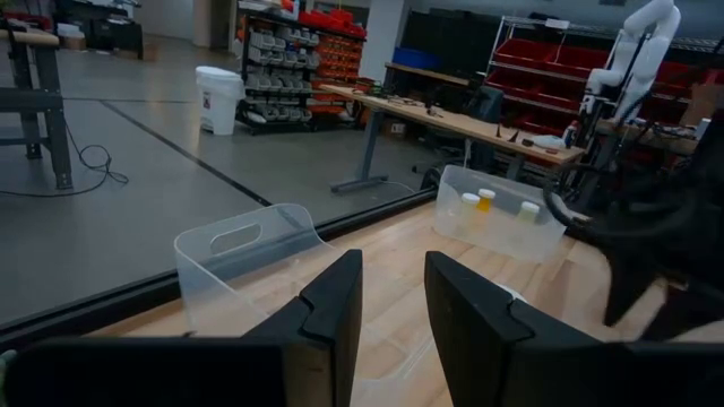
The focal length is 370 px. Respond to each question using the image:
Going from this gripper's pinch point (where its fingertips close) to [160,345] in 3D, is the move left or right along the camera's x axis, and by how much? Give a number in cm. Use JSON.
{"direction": "left", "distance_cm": 3.0}

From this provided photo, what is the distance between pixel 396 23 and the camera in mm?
4379

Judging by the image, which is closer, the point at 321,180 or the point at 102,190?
the point at 102,190

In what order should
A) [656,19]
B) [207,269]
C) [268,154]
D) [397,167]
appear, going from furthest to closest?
[397,167] > [268,154] > [656,19] > [207,269]

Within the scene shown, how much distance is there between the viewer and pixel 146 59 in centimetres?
499.6

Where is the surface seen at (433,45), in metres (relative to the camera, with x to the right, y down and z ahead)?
(0.786, -1.835, 4.143)

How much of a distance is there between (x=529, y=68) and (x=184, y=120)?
3445mm

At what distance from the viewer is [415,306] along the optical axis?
1.288 ft

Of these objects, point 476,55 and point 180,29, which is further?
point 180,29

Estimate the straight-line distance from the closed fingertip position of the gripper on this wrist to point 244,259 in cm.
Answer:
26.0

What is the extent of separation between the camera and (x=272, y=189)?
2.590 m

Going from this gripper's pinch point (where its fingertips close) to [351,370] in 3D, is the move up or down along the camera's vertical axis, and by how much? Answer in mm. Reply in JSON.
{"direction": "down", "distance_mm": 19}

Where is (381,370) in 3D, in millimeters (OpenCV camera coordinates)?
(14, 136, 304)

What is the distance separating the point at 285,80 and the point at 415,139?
182.0 centimetres

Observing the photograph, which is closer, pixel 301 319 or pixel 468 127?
pixel 301 319

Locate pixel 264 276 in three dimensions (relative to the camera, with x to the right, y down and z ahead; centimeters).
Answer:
(-10.4, 7.2, 37.9)

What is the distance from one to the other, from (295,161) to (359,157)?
0.724m

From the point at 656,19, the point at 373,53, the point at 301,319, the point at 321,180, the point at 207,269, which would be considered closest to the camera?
the point at 301,319

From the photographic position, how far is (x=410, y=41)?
4322mm

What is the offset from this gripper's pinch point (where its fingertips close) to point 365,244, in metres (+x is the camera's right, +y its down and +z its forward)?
(-0.008, 0.032, 0.387)

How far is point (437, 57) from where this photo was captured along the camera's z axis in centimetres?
411.1

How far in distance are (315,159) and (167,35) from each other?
3.408 meters

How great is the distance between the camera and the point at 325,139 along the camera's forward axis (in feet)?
13.556

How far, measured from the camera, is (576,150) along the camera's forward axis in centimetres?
203.3

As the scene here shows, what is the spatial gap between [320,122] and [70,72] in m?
2.757

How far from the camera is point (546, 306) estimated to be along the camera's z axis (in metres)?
0.442

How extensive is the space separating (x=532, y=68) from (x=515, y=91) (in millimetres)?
252
